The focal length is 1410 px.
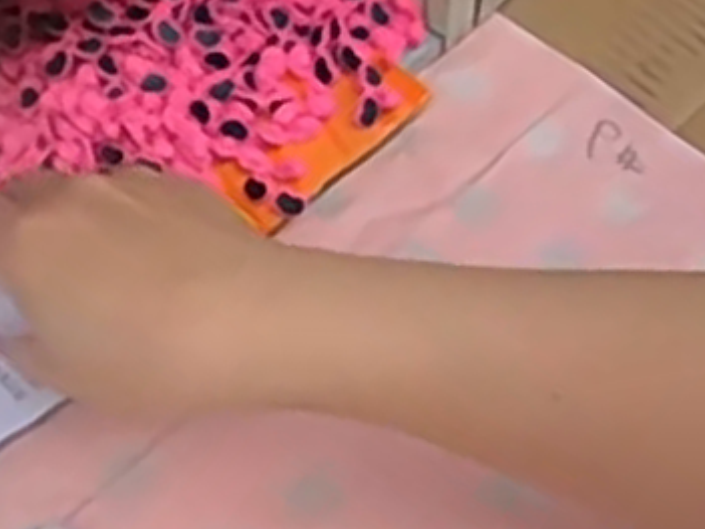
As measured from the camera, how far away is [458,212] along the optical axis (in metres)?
0.518

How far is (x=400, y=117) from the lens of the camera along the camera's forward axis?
1.718ft

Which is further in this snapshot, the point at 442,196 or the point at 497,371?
the point at 442,196

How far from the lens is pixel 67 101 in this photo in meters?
0.511

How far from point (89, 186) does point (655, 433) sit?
0.175 m

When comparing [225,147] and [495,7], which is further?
[495,7]

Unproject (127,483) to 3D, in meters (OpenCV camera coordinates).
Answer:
(-0.070, 0.068, 0.439)

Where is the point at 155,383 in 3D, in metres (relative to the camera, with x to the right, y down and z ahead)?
(-0.056, 0.034, 0.405)

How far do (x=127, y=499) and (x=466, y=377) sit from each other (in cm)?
11.9

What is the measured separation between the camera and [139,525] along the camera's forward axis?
434mm

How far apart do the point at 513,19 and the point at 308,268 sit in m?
0.224

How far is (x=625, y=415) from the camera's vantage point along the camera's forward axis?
38.2cm

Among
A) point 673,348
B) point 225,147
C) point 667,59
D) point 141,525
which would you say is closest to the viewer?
point 673,348

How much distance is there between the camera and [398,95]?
0.525m

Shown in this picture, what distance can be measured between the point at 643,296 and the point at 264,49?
0.204 metres

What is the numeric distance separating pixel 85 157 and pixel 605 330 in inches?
8.27

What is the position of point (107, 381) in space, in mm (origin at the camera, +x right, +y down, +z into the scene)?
(-71, 34, 411)

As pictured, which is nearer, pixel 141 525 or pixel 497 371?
pixel 497 371

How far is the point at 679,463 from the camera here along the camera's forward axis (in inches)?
14.93

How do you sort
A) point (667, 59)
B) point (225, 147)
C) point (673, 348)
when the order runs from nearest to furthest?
point (673, 348) → point (225, 147) → point (667, 59)

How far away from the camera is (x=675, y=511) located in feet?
1.257

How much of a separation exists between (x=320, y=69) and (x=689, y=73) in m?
0.152

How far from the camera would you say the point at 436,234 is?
1.675 ft
